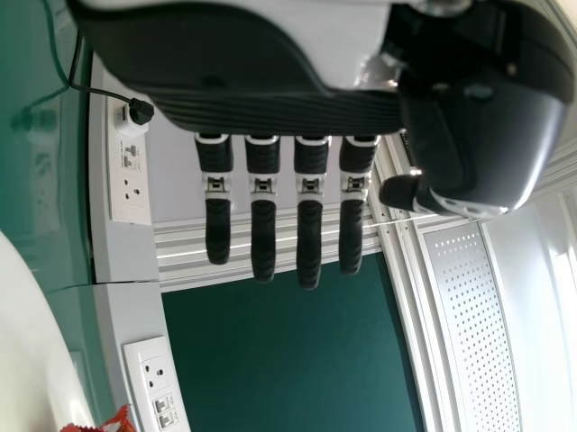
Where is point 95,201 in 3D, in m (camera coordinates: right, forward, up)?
(-0.240, 0.381, 0.007)

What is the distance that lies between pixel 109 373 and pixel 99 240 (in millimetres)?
155

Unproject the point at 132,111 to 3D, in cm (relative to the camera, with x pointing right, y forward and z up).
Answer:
(-21.4, 42.3, 12.6)

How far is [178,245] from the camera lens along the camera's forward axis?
50.4 centimetres

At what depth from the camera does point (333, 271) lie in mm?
612

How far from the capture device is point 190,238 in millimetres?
517

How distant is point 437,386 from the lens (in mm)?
597

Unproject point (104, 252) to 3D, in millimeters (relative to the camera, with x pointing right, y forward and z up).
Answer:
(-222, 371, -53)

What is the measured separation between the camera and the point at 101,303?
355mm

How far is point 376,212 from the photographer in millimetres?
684

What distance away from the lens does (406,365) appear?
0.604m

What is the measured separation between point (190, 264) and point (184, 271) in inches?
0.58

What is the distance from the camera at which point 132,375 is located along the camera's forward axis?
34.6 cm

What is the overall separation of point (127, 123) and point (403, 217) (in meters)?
0.526

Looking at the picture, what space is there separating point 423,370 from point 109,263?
1.872 feet

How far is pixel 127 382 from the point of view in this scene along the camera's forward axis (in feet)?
1.117
